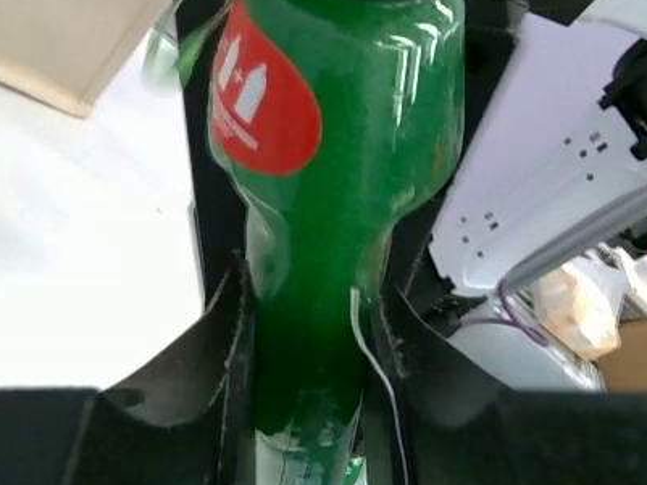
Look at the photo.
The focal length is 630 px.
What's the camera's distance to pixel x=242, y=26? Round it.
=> Around 3 inches
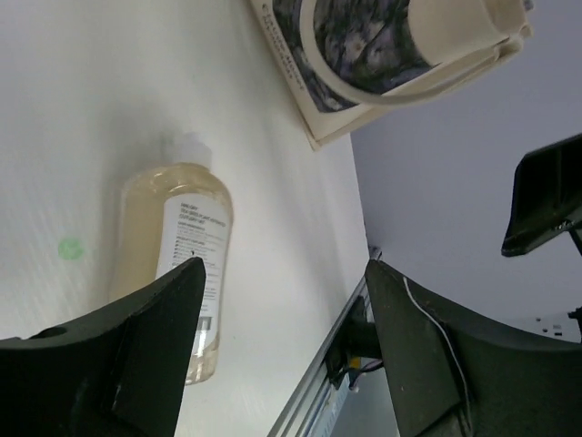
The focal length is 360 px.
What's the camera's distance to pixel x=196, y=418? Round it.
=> Around 12 inches
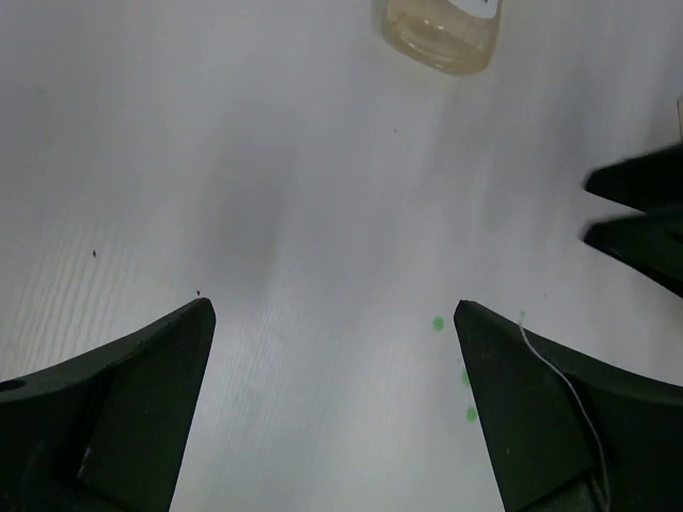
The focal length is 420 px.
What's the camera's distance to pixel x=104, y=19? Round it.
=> Around 10 inches
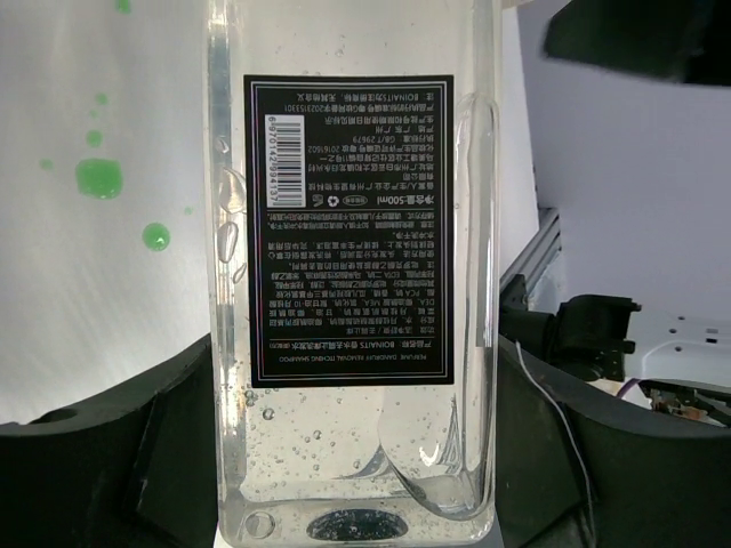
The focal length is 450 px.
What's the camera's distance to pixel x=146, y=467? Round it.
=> Around 3 inches
